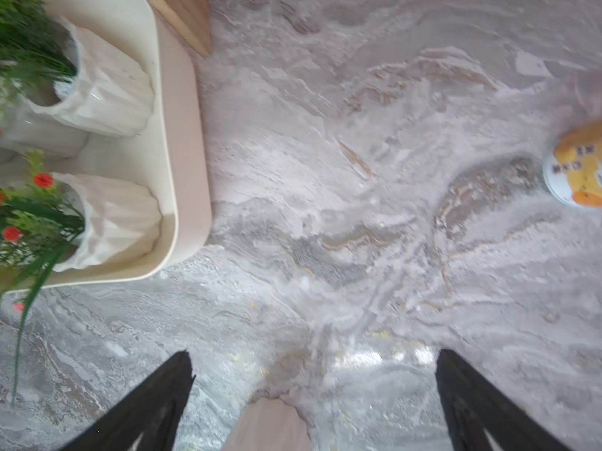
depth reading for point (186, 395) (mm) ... 100
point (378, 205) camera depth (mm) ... 269
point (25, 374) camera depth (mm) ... 364
